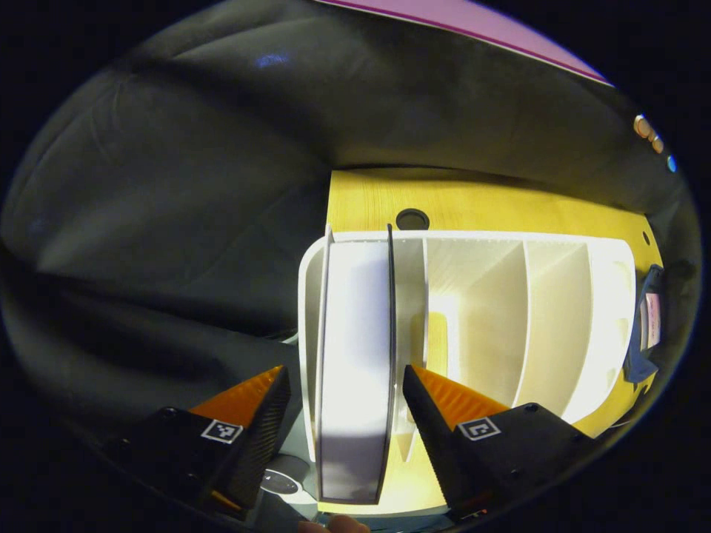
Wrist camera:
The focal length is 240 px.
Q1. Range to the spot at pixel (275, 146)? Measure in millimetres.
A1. Its depth is about 241 millimetres.

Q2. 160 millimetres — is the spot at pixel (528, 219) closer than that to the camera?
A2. no

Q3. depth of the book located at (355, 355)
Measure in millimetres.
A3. 109 millimetres from the camera.

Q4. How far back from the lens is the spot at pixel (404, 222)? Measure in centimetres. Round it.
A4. Roughly 35 centimetres from the viewpoint.

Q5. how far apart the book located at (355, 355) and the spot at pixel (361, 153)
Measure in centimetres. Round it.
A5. Somewhere around 28 centimetres.

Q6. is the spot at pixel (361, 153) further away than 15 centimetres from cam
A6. yes

